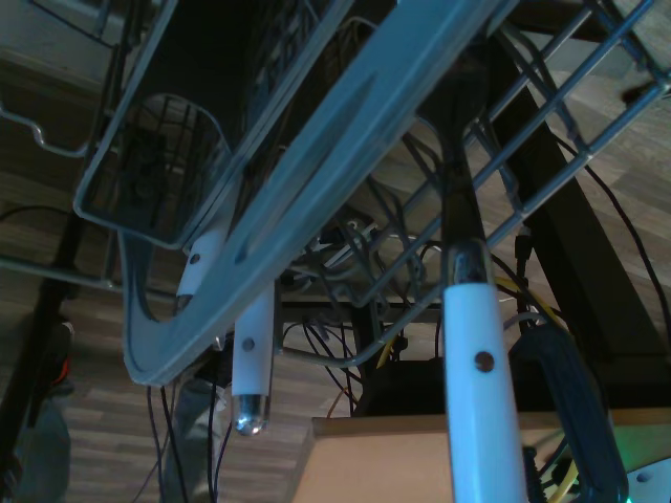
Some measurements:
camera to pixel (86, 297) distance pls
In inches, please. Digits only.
60.1
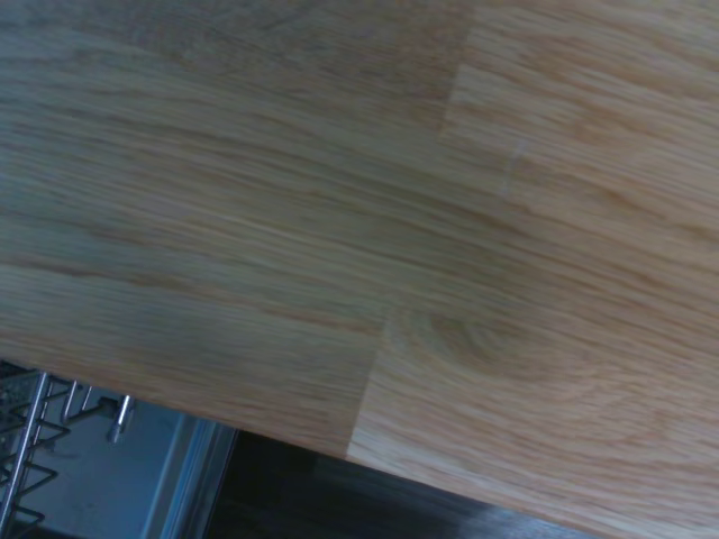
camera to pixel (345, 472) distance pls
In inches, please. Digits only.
44.2
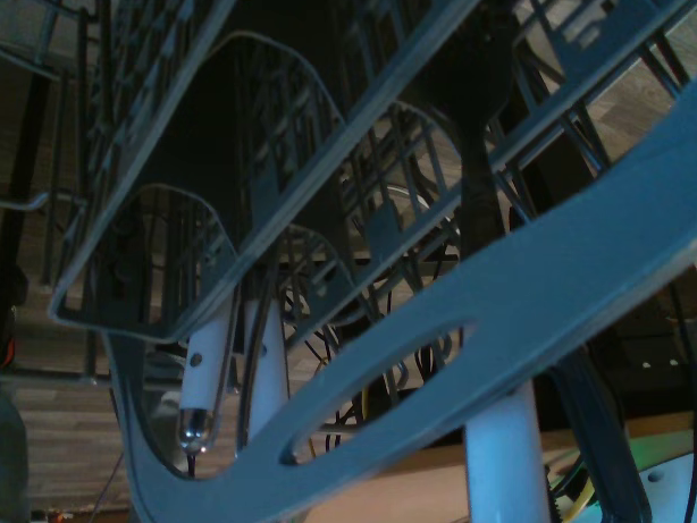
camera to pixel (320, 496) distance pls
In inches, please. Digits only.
5.2
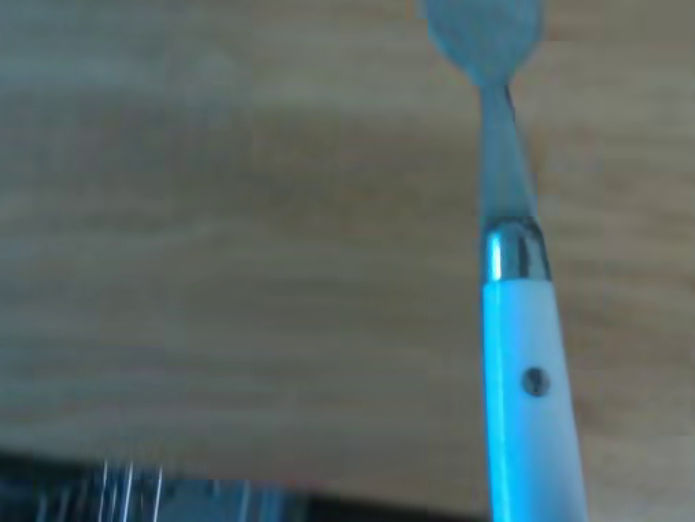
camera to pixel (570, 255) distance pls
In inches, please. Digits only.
11.9
